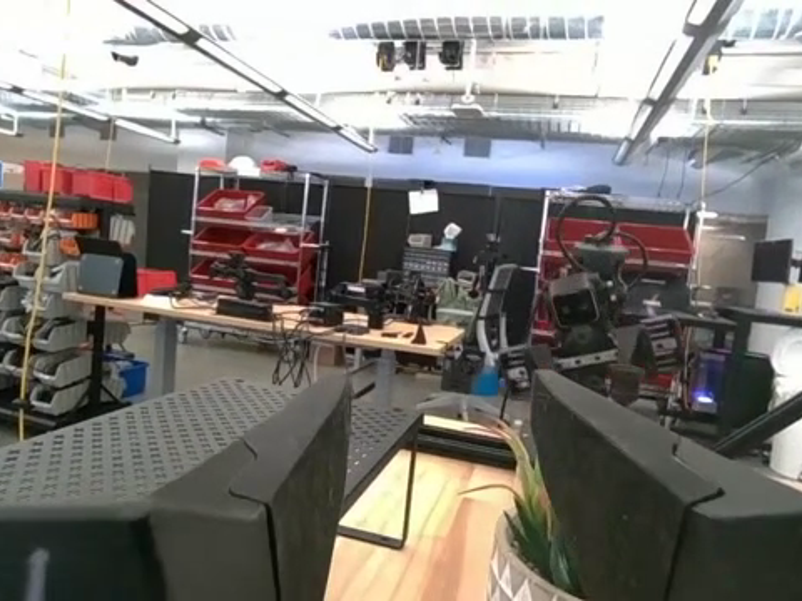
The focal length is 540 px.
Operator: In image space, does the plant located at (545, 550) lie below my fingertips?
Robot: Yes.
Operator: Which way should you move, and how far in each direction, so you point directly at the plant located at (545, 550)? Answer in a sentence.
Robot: Before approaching the plant located at (545, 550), the arm must first move 0.069 m right and 0.164 m down.
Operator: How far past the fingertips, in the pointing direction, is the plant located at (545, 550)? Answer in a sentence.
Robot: The gripper's remaining advance to be level with the plant located at (545, 550) is 0.128 m.
